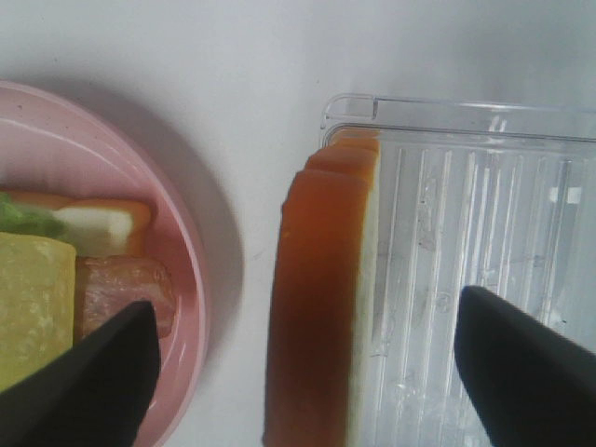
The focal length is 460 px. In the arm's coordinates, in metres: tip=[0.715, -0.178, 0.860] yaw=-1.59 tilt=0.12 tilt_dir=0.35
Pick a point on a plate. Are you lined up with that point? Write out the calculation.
Plate: at (59, 149)
Going straight down, the gripper lands at: (298, 328)
Gap right in the picture ≈ -0.125 m
Gap up in the picture ≈ 0.028 m
Picture right, in the arm's axes = (cos(yaw), sin(yaw)) = (cos(-1.59), sin(-1.59)) = (-0.019, -1.000)
Picture up, in the arm's axes = (-sin(yaw), cos(yaw)) = (1.000, -0.019)
Move = gap right * picture right + gap up * picture up = -0.125 * (-0.019, -1.000) + 0.028 * (1.000, -0.019) = (0.030, 0.124) m
New position = tip + move = (0.715, -0.178) + (0.030, 0.124) = (0.745, -0.054) m
Length of the move = sqrt(0.030^2 + 0.124^2) = 0.128 m
Lined up (within 0.02 m)? 0.128 >= 0.02, so no
